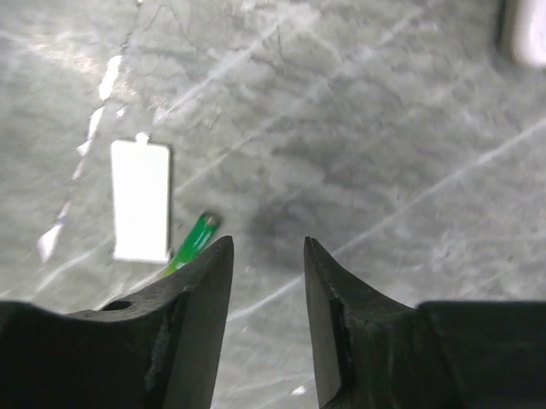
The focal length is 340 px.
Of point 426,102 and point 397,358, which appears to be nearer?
point 397,358

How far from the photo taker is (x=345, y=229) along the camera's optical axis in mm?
171

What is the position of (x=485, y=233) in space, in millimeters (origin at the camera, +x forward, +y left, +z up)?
(178, -110, -16)

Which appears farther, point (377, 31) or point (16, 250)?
point (16, 250)

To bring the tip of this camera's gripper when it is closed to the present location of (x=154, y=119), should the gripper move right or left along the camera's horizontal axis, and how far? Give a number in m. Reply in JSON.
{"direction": "left", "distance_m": 0.047}

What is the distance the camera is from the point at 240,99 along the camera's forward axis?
5.48 inches

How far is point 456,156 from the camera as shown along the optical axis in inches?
6.16

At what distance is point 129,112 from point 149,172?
1.06 inches

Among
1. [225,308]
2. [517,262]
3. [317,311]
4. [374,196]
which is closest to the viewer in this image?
[317,311]

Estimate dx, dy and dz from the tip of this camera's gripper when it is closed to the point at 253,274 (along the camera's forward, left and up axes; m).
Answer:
(0.031, 0.009, -0.020)

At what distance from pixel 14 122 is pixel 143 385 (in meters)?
0.13

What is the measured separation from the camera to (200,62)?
132 mm

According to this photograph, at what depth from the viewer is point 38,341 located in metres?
0.04

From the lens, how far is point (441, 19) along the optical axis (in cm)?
13.0

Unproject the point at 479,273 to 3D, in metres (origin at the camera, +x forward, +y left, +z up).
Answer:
(0.190, -0.115, -0.041)

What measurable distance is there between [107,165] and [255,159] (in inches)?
2.59

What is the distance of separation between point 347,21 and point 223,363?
0.20m

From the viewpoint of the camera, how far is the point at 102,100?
0.446ft

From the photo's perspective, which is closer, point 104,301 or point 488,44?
point 488,44

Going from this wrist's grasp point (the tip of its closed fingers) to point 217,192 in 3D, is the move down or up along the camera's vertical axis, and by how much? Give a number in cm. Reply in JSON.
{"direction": "up", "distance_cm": 2.3}

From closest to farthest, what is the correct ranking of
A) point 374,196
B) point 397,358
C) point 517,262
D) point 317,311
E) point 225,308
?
point 397,358, point 317,311, point 225,308, point 374,196, point 517,262

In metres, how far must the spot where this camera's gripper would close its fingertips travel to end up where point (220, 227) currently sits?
0.03

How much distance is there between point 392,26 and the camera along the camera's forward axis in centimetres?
13.0

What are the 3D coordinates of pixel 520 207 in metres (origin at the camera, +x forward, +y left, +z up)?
(0.172, -0.125, -0.002)

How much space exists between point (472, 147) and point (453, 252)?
2.34 inches

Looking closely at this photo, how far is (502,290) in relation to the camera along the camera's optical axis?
197mm

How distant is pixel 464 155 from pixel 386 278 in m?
0.08
